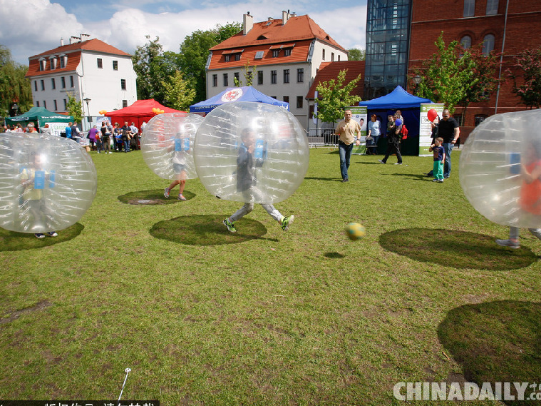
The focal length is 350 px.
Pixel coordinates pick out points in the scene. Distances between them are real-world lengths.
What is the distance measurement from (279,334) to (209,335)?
64 cm

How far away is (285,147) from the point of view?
468cm

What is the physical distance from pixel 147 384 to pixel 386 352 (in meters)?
1.95

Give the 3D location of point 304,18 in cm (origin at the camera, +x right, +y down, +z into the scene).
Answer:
(470, -2540, 4854)

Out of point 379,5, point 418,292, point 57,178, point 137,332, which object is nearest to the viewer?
point 137,332

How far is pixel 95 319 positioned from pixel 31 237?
3333mm

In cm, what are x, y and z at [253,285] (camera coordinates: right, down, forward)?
(-20, 97, 417)

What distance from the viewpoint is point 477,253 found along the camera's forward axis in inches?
198

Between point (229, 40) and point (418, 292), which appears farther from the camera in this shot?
point (229, 40)

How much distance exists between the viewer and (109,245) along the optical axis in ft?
18.2

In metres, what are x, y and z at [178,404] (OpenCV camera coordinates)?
(-0.64, 1.41, 2.46)

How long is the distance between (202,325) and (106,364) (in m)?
0.87

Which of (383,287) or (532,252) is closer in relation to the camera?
(383,287)

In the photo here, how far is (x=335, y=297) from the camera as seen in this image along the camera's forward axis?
3.87 m

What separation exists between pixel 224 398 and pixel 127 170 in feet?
43.2

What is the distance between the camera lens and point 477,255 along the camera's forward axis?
496cm

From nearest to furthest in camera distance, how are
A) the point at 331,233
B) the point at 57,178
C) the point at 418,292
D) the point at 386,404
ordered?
the point at 386,404 < the point at 418,292 < the point at 57,178 < the point at 331,233

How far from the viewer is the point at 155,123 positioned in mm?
7463

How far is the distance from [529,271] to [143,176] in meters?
11.3

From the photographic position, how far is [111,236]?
595 cm

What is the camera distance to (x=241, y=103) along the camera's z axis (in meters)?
5.01

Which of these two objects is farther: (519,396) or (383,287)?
(383,287)

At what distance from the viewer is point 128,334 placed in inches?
128
